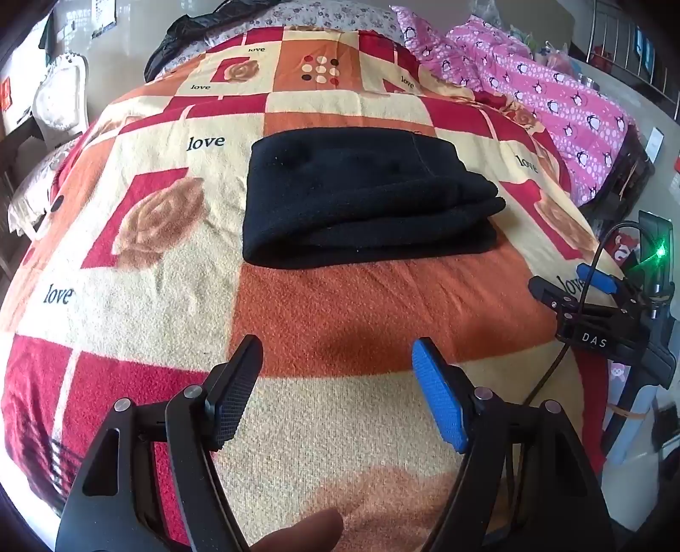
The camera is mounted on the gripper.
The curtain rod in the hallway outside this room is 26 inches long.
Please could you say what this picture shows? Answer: The picture shows a folded black piece of fabric on a colorful blanket-covered bed, with a gripper's jaws in the foreground.
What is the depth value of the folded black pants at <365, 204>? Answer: 15.2 cm
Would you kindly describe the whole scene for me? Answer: A bed is covered with a patchwork-patterned blanket in cream, orange and red, decorated with roses and the word "love", and a folded black cloth item lies on it. Black gripper jaws reach in from the bottom, and another gripper device with a green light is at the right. Pink patterned fabric, an ornate white chair and a metal railing can be seen further back.
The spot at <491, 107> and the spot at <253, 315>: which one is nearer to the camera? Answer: the spot at <253, 315>
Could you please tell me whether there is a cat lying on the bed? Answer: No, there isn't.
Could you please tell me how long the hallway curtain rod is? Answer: The hallway curtain rod is 26 inches long.
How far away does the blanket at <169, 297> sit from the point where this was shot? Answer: 15.6 cm
